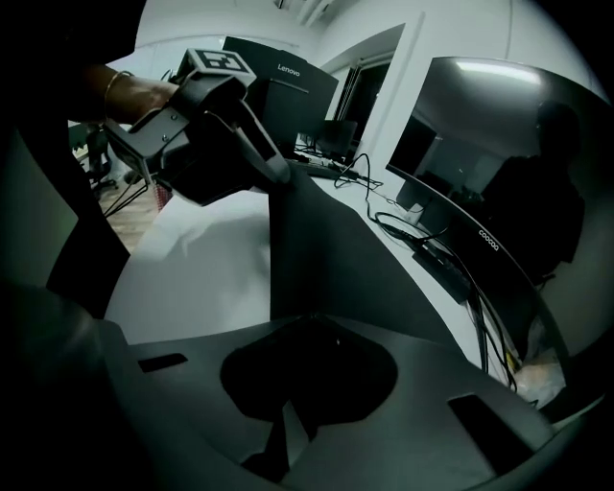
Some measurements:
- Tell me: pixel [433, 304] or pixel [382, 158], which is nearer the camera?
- pixel [433, 304]
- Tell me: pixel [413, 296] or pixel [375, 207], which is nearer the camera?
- pixel [413, 296]
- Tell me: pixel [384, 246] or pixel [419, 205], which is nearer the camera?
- pixel [384, 246]
